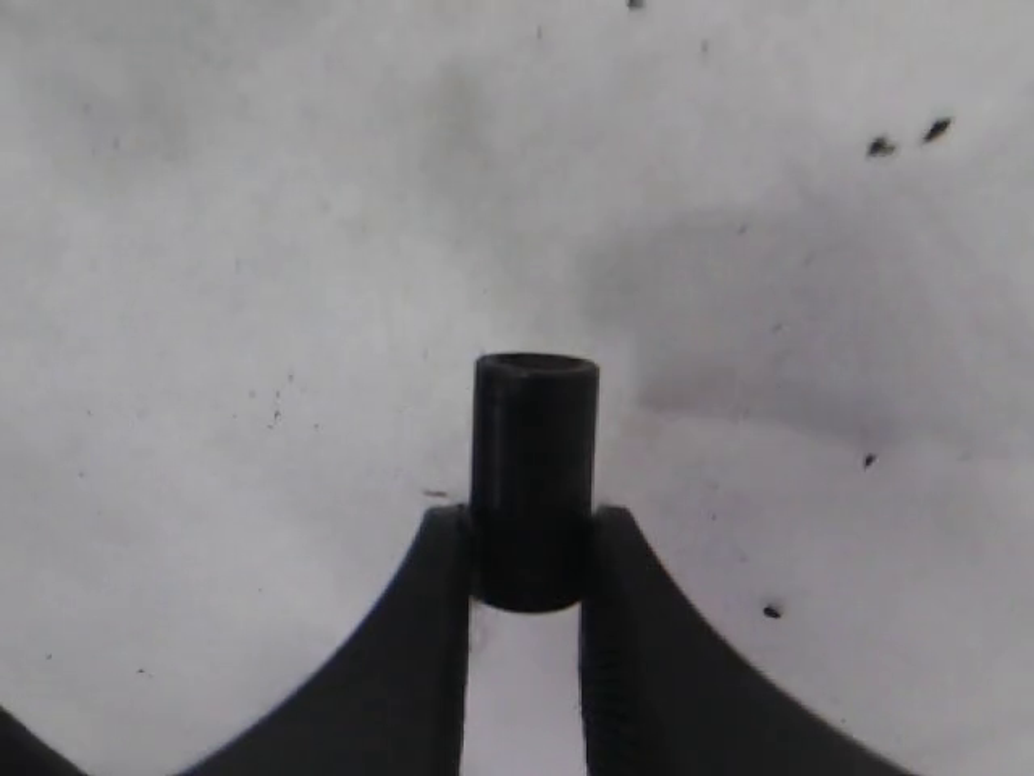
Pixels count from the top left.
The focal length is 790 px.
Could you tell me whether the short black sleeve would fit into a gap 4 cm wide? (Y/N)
Y
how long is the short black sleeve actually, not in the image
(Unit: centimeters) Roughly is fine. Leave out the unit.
4
